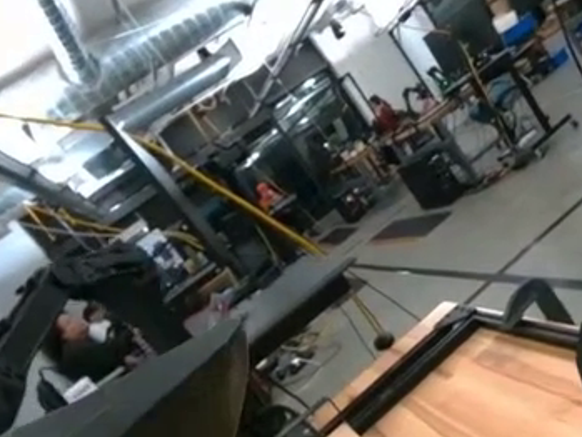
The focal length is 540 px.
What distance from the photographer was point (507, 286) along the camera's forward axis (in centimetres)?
284.2

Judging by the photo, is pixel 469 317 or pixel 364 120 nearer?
pixel 469 317

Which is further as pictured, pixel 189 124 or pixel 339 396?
pixel 189 124

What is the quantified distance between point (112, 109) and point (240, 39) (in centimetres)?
136.1

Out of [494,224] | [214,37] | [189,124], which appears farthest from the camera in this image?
[189,124]

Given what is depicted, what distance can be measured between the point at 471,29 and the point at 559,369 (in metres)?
4.34

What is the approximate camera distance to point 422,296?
351.0 centimetres

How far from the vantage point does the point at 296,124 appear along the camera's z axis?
548.3 cm

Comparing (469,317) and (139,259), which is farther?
(469,317)

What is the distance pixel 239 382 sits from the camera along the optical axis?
10.3 cm

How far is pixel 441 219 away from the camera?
15.695 feet

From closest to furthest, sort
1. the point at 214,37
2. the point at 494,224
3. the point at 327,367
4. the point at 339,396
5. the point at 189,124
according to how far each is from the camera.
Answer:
the point at 339,396
the point at 327,367
the point at 494,224
the point at 214,37
the point at 189,124

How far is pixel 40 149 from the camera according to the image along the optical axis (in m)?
5.00

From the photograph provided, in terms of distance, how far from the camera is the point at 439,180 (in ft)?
16.34

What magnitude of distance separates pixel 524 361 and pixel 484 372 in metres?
0.06

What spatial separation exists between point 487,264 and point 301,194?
2688 millimetres

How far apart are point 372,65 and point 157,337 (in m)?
4.93

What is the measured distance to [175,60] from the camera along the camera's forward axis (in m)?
5.09

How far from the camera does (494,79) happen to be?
458.6 cm

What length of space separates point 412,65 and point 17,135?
344.0 centimetres

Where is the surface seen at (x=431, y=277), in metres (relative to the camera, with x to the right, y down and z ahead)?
(0.992, 0.417, 3.704)

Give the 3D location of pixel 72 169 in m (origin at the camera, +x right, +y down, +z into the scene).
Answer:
(-1.897, -0.424, 5.133)

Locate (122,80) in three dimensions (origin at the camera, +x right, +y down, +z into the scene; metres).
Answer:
(-1.369, -1.136, 4.809)
